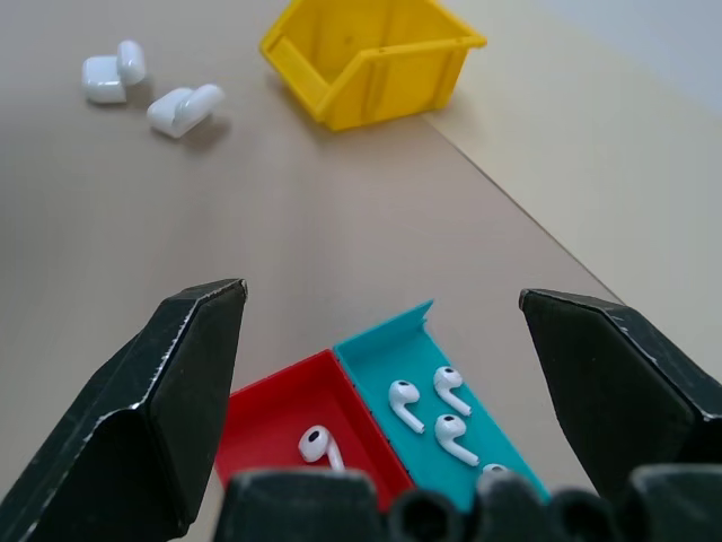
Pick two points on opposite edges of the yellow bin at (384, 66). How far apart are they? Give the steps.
Real span ≈ 17.7 cm
Opposite edges: (271, 66), (463, 66)
Apparent span = 463 − 271 = 192 px
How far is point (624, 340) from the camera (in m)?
0.068
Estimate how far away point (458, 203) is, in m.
0.373
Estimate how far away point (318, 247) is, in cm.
31.7
